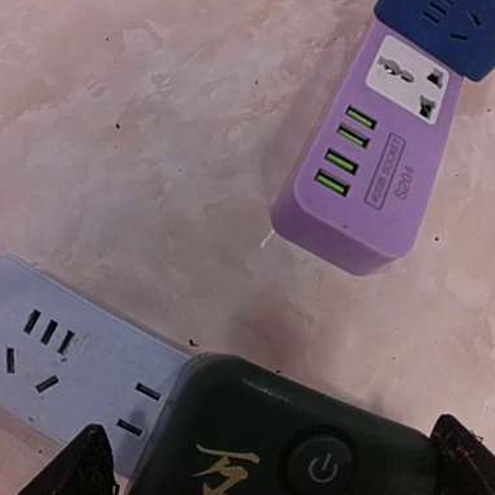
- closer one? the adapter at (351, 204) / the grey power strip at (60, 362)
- the grey power strip
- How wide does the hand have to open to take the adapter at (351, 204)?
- 49 millimetres
